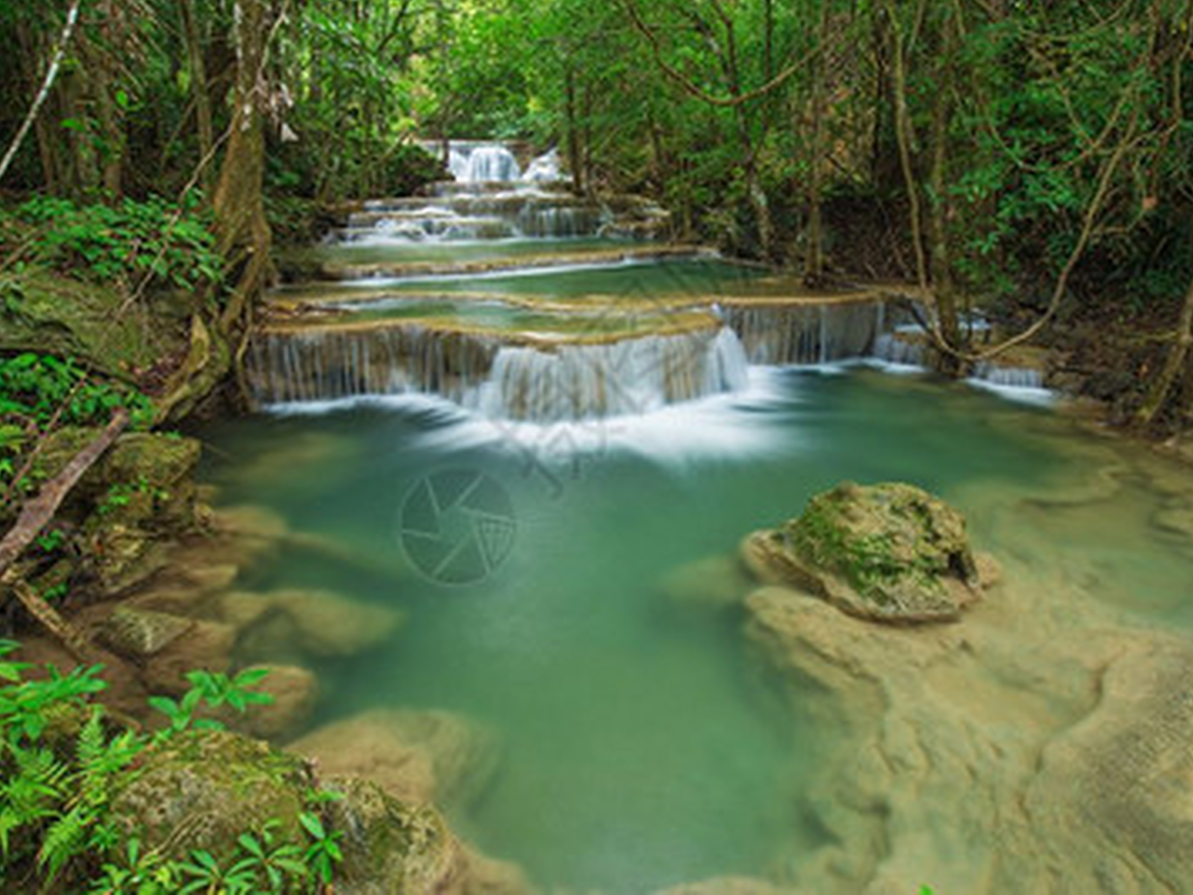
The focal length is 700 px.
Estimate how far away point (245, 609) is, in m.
4.029
